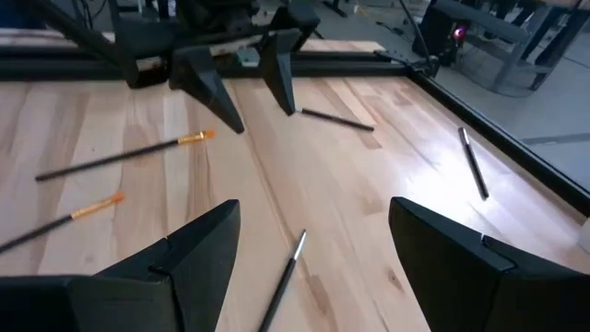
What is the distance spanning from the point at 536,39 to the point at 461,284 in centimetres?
354.3

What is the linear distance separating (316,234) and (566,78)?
436.8 centimetres

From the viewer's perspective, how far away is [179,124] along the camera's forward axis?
0.368m

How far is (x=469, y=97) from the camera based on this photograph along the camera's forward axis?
259.7cm

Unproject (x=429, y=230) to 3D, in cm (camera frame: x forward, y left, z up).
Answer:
(8.2, -3.7, -1.8)

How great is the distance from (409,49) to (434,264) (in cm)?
364.9

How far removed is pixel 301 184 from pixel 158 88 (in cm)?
26.2

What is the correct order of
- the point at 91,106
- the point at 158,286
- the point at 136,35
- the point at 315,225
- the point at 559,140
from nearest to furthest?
the point at 158,286
the point at 136,35
the point at 315,225
the point at 91,106
the point at 559,140

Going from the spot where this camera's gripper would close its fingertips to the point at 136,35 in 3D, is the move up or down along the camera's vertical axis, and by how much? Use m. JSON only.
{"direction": "up", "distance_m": 0.112}

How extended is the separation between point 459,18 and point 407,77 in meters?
2.892

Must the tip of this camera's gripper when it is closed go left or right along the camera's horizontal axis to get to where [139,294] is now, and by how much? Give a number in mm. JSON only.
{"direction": "left", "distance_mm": 36}

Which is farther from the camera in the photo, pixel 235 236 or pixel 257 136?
pixel 257 136

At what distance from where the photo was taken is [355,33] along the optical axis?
3425 mm

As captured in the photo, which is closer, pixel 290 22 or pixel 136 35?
pixel 136 35

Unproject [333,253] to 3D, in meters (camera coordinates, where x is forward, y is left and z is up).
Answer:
(0.260, -0.034, -0.078)

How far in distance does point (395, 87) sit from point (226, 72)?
0.302m

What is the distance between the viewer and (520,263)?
0.061 m

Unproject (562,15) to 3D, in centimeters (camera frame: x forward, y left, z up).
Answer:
(255.0, -230.2, 126.4)

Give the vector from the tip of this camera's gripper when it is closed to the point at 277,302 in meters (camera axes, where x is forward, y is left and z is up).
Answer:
(0.109, 0.022, -0.083)

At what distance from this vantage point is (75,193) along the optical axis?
0.267 meters

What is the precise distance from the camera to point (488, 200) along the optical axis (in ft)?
1.123

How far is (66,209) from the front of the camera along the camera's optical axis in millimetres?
253

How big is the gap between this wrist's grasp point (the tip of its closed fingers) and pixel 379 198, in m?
0.226

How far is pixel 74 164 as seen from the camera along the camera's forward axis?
29.3 centimetres

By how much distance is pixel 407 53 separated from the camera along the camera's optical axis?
319.0 cm

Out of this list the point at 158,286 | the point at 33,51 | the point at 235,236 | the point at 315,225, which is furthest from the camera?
the point at 33,51

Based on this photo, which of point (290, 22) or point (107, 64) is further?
point (107, 64)
